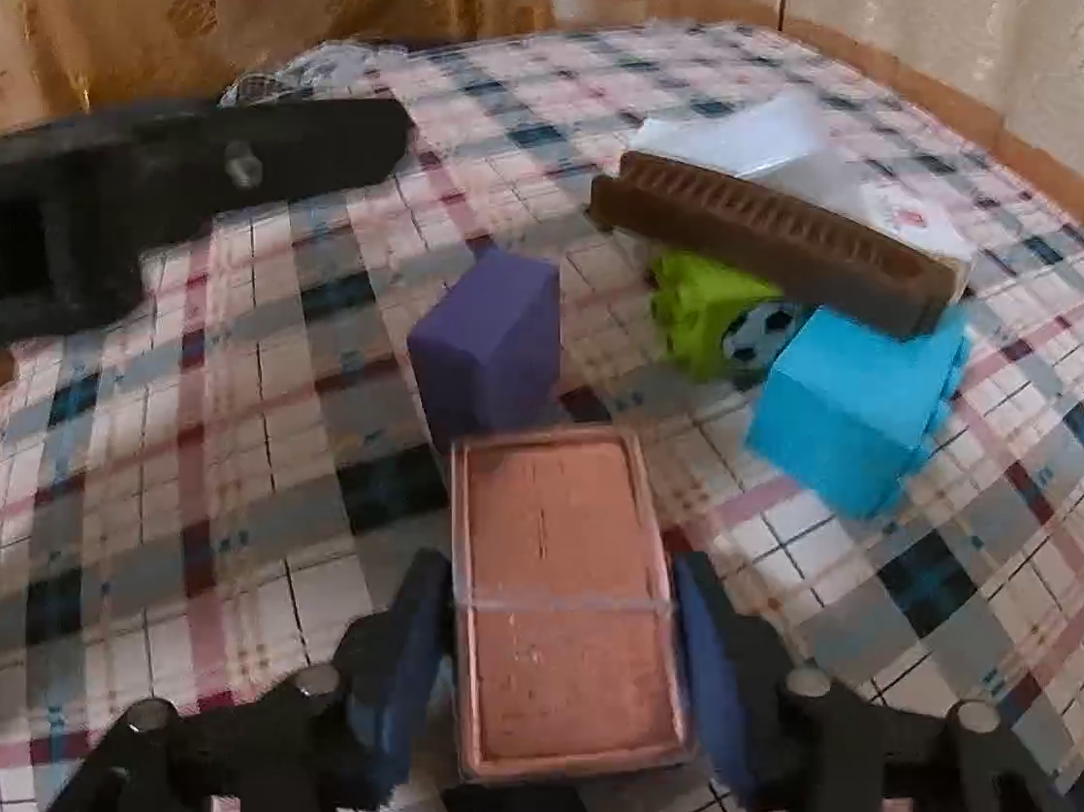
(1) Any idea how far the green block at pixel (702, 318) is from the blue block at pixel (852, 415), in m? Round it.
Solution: approx. 0.05 m
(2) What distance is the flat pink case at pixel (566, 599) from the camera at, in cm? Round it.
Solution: approx. 11 cm
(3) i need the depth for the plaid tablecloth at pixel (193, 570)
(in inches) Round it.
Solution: approx. 5 in
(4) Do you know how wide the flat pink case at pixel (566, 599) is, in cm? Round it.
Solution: approx. 4 cm
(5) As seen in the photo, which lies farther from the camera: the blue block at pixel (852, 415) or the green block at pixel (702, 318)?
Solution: the green block
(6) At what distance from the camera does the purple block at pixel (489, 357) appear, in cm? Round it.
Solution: approx. 12 cm
